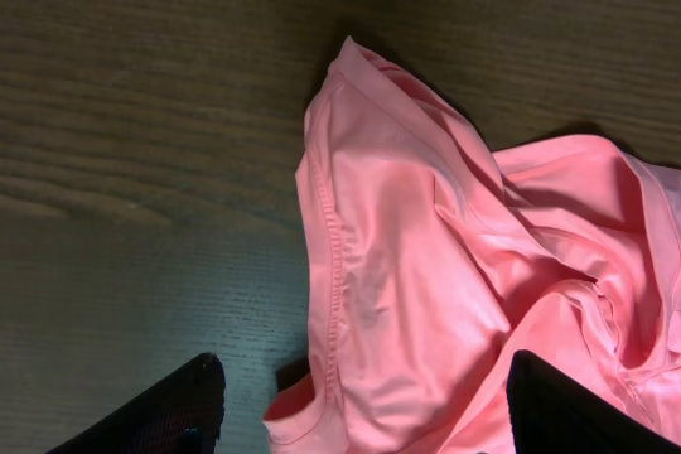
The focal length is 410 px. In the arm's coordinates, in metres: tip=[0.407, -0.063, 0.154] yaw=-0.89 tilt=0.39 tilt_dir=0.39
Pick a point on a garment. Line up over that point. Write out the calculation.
Garment: pixel (551, 247)
Going straight down, the gripper lands at: (325, 262)
Offset right in the image: about 0.136 m
Offset up in the image: about 0.011 m
Image right, in the arm's axes = (cos(yaw), sin(yaw)) = (cos(-0.89), sin(-0.89)) = (0.629, -0.777)
Image up, in the arm's axes = (-sin(yaw), cos(yaw)) = (0.777, 0.629)
Move = offset right * image right + offset up * image up = 0.136 * (0.629, -0.777) + 0.011 * (0.777, 0.629) = (0.094, -0.099) m
New position = tip + move = (0.407, -0.063) + (0.094, -0.099) = (0.501, -0.162) m
Length of the move = sqrt(0.094^2 + (-0.099)^2) = 0.137 m
Lined up already (within 0.02 m)? 0.137 >= 0.02, so no
